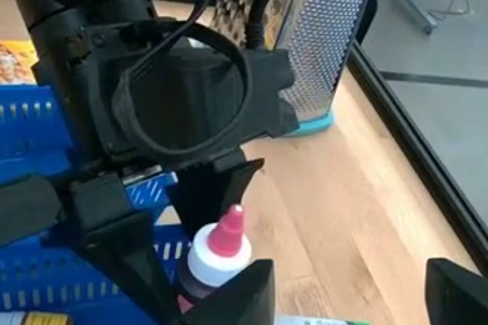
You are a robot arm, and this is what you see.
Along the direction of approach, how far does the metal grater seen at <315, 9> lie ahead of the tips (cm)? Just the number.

30.8

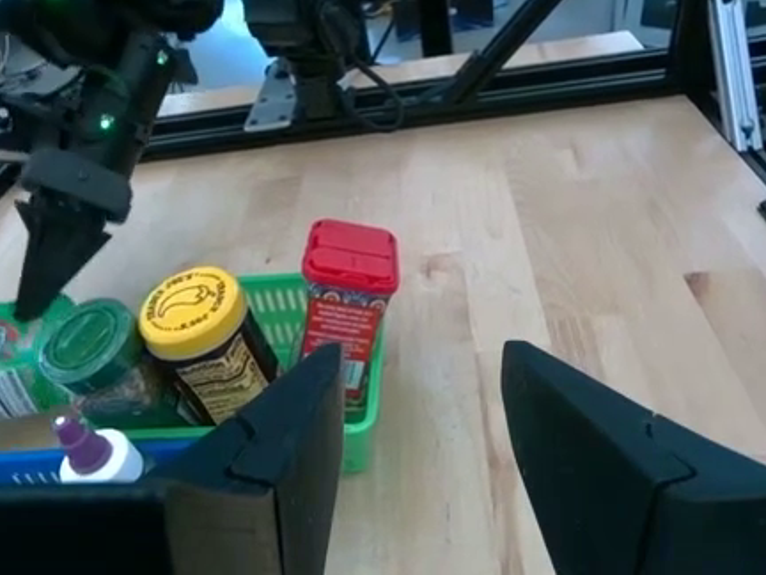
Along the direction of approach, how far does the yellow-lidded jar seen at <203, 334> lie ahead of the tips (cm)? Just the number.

12.5

